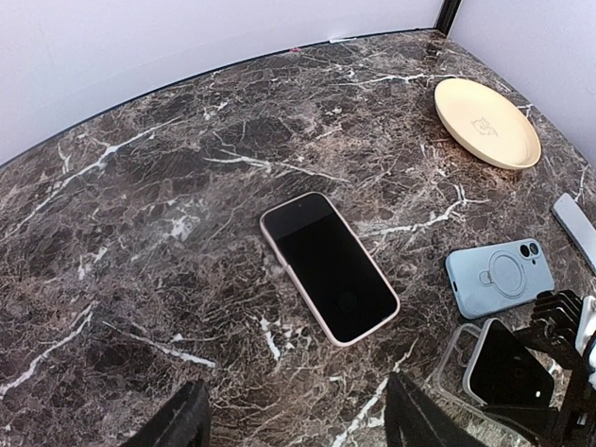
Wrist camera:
how much farther is the surface at [195, 41] compared to the surface at [81, 414]
A. 100 mm
B. 218 mm
Answer:
B
Could you estimate how far the surface at [212, 352] is from the camera?
A. 258 mm
B. 58 mm
C. 123 mm
D. 28 mm
Answer:
A
distance from camera to the surface at [209, 92]?
A. 906 mm
B. 430 mm
Answer:
B
